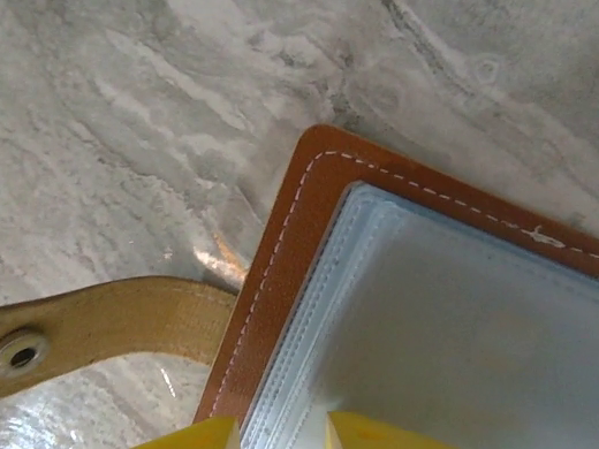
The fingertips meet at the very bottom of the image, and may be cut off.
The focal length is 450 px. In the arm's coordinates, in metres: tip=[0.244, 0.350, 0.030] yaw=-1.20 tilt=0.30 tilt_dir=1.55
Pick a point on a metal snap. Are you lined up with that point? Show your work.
Metal snap: pixel (4, 362)
Spot straight below the gripper: (289, 420)
Gap right in the picture ≈ -0.043 m
Gap up in the picture ≈ 0.024 m
Picture right, in the arm's axes = (cos(yaw), sin(yaw)) = (cos(-1.20), sin(-1.20)) = (0.362, -0.932)
Picture up, in the arm's axes = (-sin(yaw), cos(yaw)) = (0.932, 0.362)
Move = gap right × picture right + gap up × picture up = -0.043 × (0.362, -0.932) + 0.024 × (0.932, 0.362) = (0.007, 0.049) m
New position = tip + move = (0.244, 0.350) + (0.007, 0.049) = (0.251, 0.399) m
Length of the move = √(0.007² + 0.049²) = 0.049 m
Lined up (within 0.02 m)? 0.049 ≥ 0.02, so no
